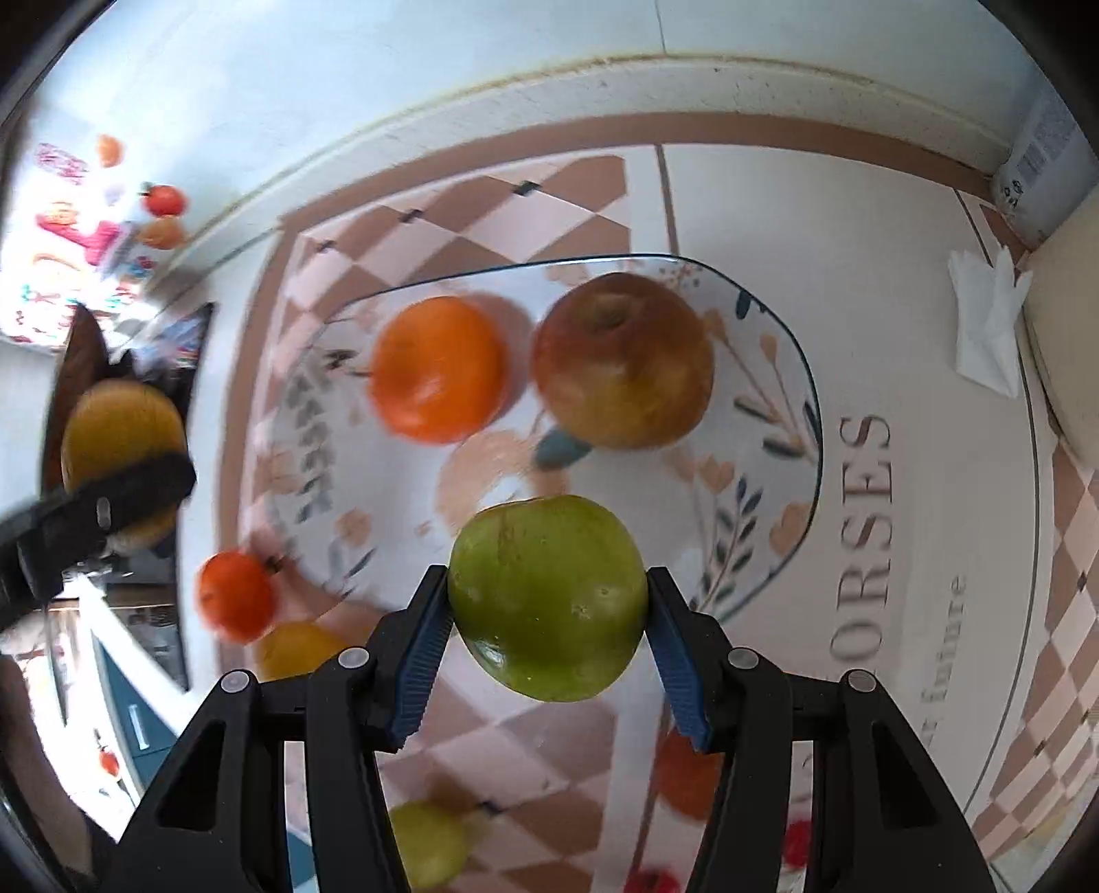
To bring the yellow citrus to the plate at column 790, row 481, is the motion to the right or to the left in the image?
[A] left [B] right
B

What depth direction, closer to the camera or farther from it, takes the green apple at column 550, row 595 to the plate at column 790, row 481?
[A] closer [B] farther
B

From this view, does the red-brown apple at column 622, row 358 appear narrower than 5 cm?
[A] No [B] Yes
A

